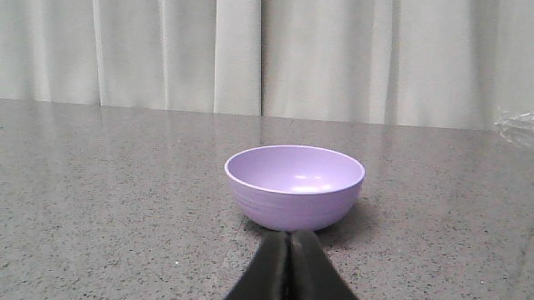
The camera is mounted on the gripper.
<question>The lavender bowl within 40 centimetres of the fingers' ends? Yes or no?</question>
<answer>yes</answer>
